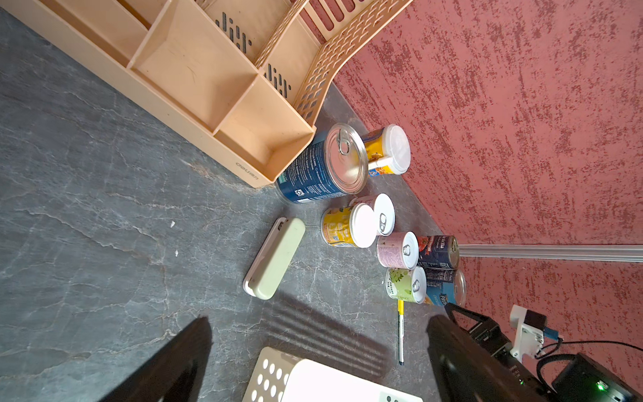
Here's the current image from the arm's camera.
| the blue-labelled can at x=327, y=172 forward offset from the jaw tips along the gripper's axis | 18.5 centimetres. |
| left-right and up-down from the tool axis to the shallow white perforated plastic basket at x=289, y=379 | 3.0 centimetres left; 16.1 centimetres down. |
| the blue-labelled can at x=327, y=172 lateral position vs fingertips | 0.9 centimetres right. |
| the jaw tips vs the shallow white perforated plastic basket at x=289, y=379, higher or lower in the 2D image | Higher. |
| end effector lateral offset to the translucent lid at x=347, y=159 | 3.6 centimetres right. |
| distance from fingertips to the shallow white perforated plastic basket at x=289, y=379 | 17.4 centimetres. |
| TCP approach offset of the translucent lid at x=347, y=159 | 22.0 centimetres. |
